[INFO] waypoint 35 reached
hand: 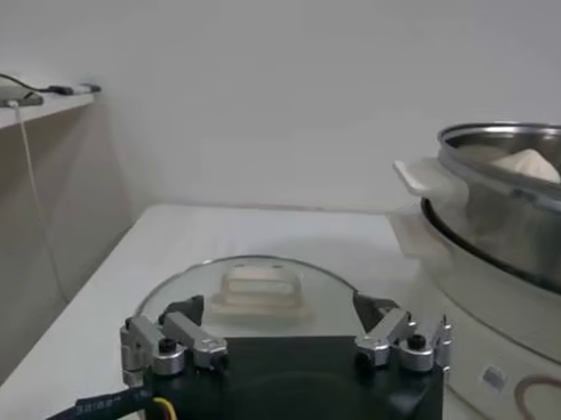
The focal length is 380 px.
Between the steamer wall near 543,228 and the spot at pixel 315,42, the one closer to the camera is the steamer wall near 543,228.
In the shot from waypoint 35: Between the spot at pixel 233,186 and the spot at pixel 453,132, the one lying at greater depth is the spot at pixel 233,186.
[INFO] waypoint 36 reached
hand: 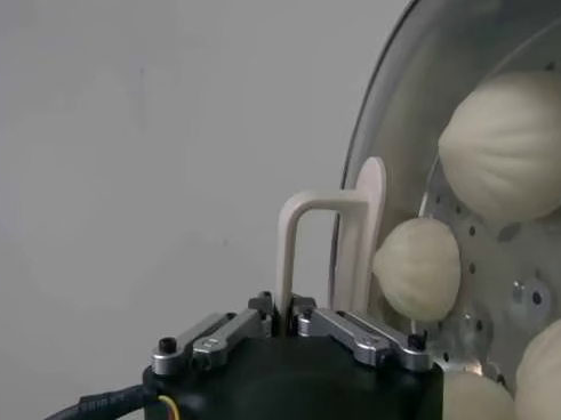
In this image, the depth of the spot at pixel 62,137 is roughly 50.7 cm.
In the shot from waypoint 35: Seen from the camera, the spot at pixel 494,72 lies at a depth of 64.5 cm.
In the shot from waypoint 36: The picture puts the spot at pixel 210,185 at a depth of 53.7 cm.
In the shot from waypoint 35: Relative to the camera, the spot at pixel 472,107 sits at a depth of 66.9 cm.
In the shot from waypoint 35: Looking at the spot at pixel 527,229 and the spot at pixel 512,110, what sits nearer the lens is the spot at pixel 527,229.
